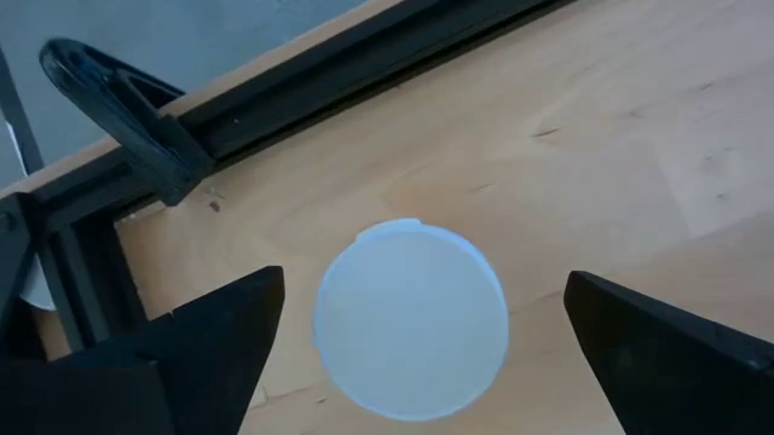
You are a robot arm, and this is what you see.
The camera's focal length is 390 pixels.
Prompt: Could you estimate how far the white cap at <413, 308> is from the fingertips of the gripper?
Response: The white cap at <413, 308> is 2 cm away.

